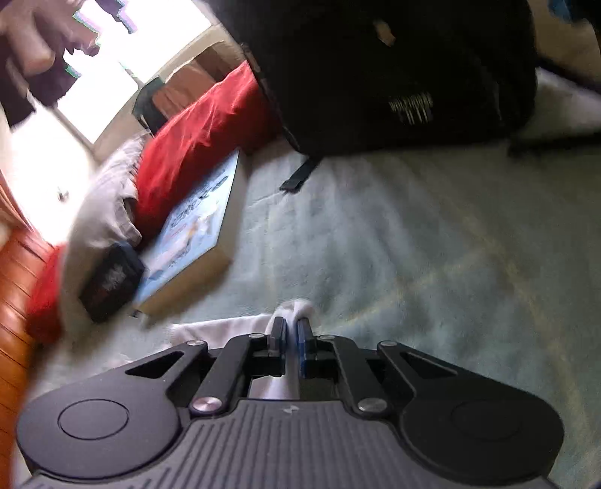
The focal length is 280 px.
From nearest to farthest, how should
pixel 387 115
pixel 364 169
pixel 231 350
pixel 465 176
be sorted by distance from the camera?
1. pixel 231 350
2. pixel 465 176
3. pixel 387 115
4. pixel 364 169

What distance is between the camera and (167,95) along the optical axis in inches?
50.87

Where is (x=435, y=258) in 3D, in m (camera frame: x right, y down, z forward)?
(0.089, 0.000, 0.158)

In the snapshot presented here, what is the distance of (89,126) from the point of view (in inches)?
73.30

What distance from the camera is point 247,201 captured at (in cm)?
36.2

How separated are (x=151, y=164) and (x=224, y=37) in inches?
62.48

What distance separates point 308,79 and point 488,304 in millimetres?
266

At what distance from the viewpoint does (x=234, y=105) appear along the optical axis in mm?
455

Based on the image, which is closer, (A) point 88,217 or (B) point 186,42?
(A) point 88,217

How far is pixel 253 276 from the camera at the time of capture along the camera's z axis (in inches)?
9.94

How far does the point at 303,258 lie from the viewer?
22.9 centimetres

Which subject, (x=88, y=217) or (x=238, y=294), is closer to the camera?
(x=238, y=294)

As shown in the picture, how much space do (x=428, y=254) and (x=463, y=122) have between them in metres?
0.13

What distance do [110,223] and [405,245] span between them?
539 mm

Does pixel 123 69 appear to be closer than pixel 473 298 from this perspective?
No

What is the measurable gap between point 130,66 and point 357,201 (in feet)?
8.01

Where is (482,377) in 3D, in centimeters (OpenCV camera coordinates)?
(5.5, 3.4, 6.1)

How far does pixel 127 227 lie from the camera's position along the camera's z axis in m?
0.46

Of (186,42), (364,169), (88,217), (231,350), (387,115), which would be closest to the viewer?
(231,350)

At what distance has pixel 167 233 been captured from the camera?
0.44 meters

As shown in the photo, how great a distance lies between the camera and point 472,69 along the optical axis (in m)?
0.15

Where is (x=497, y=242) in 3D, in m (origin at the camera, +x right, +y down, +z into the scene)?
(0.124, -0.010, 0.135)

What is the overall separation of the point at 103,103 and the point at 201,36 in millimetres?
1042
